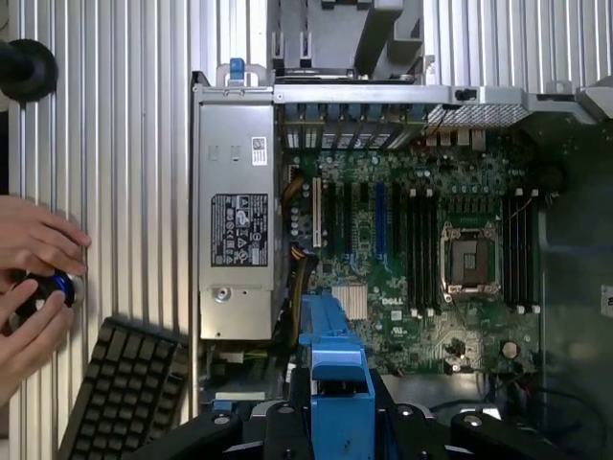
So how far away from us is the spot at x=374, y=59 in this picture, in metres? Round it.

0.47 m, roughly.

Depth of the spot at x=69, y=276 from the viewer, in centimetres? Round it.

That's 48 cm.

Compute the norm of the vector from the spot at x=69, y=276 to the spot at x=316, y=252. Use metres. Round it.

It's about 0.32 m.

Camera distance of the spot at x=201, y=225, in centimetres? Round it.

Maybe 33 cm.

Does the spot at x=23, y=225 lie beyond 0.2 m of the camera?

yep

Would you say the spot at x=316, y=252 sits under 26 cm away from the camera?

nope

